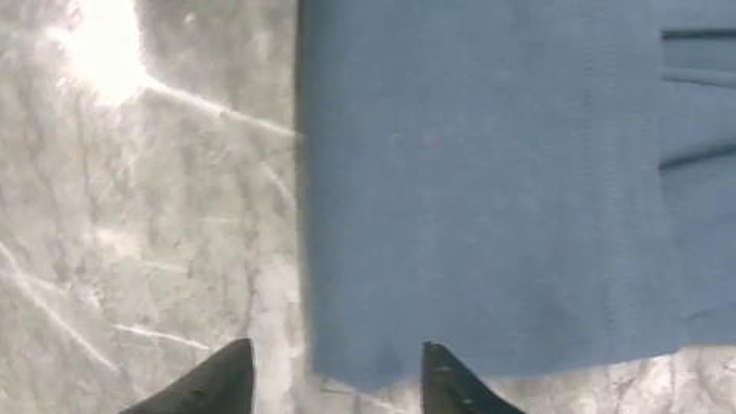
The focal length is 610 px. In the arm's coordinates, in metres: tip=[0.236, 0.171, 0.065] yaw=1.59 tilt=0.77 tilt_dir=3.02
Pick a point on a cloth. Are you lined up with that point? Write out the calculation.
Cloth: at (569, 121)
Spot straight below the gripper: (320, 320)
Error right in the image ≈ 0.083 m
Error up in the image ≈ 0.065 m
Image right, in the arm's axes = (cos(yaw), sin(yaw)) = (cos(1.59), sin(1.59)) = (-0.019, 1.000)
Image up, in the arm's axes = (-sin(yaw), cos(yaw)) = (-1.000, -0.019)
Move = error right · image right + error up · image up = 0.083 · (-0.019, 1.000) + 0.065 · (-1.000, -0.019) = (-0.067, 0.082) m
Goal = tip + move = (0.236, 0.171) + (-0.067, 0.082) = (0.169, 0.253) m
Length of the move = √((-0.067)² + 0.082²) = 0.106 m
Lined up (within 0.02 m)? 0.106 ≥ 0.02, so no
